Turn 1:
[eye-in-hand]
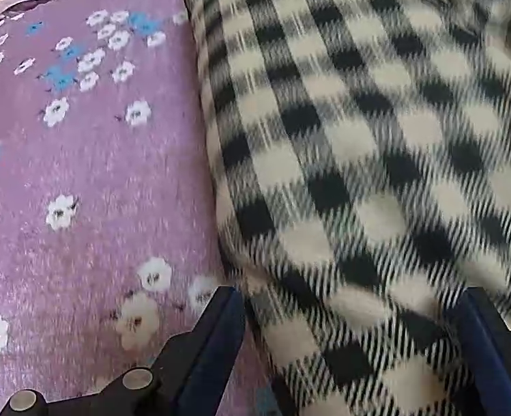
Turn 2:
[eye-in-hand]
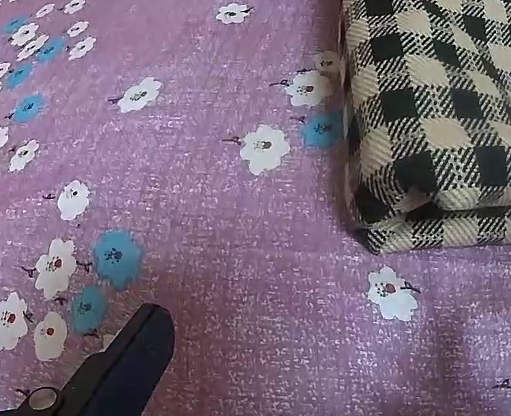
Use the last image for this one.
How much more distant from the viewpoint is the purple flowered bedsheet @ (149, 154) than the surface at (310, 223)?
It's 3.0 cm farther away.
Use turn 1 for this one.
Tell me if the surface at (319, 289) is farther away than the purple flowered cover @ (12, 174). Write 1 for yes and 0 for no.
0
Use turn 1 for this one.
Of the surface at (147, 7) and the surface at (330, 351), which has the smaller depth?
The surface at (330, 351) is closest.
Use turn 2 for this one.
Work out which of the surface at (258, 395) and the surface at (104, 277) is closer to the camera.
Should be the surface at (258, 395).
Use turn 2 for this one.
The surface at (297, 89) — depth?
Somewhere near 20.6 cm.
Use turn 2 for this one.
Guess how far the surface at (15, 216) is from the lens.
Depth: 18.8 cm.
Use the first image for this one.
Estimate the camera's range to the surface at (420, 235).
Looks like 12.4 cm.
